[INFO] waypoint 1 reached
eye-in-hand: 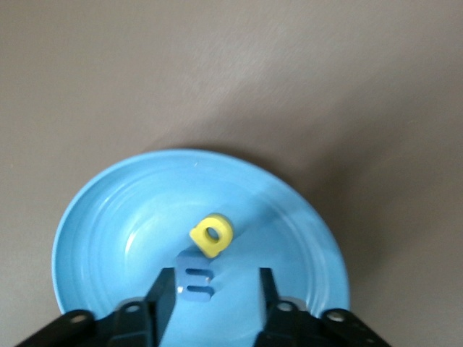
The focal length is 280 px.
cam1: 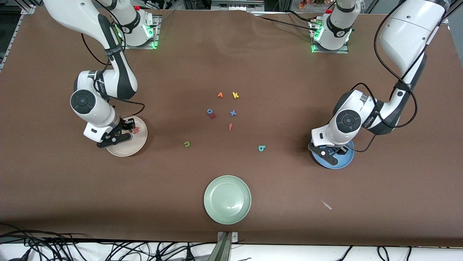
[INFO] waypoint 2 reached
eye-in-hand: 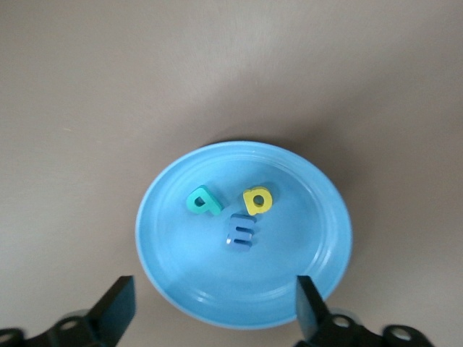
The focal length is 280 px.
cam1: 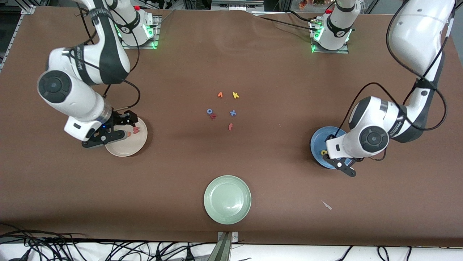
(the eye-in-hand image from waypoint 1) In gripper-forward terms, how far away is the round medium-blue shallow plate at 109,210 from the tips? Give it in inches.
1.2 in.
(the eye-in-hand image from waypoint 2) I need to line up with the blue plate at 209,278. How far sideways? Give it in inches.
Left: 0.6 in.
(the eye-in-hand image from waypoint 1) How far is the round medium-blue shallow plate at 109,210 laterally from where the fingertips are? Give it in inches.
Left: 3.0 in.
